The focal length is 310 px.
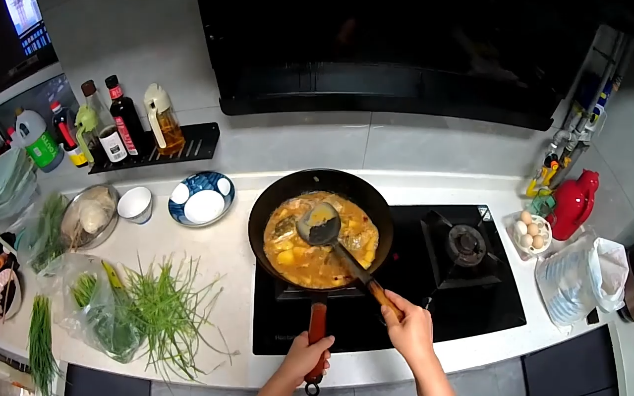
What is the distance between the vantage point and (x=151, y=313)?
666 millimetres

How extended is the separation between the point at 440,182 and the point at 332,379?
69.6 centimetres

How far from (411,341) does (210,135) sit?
0.679 metres

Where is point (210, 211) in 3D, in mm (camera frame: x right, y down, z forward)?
(-322, 38, 887)

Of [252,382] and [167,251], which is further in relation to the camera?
[167,251]

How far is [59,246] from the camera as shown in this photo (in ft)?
2.335

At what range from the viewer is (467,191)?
981 millimetres

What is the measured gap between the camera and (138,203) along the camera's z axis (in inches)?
32.63

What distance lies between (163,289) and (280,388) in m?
0.490

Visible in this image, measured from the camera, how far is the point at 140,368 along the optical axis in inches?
22.81

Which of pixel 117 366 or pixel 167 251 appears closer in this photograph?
pixel 117 366

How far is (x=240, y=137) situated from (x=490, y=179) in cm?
85.6

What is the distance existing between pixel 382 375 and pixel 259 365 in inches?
11.38

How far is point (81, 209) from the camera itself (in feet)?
2.729

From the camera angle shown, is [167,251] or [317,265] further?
[167,251]

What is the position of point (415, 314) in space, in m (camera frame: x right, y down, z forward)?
(0.151, 0.171, 0.416)

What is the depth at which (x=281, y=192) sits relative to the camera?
76.8 cm

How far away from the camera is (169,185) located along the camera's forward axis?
865 millimetres

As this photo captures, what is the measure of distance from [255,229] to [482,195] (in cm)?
79.8

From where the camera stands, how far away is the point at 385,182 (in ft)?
3.087

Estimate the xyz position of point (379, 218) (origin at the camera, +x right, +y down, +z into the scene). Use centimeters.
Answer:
(15.1, 4.7, 72.8)
